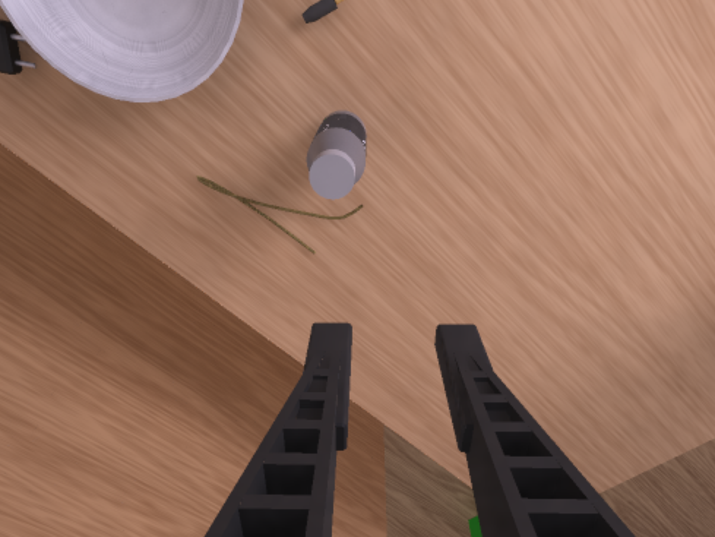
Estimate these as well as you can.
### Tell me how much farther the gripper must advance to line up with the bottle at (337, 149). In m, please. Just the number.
0.202

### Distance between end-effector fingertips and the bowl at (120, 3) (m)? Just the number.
0.379

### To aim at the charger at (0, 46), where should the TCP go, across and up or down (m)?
left by 0.297, up by 0.067

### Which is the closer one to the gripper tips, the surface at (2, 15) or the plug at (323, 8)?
plug at (323, 8)

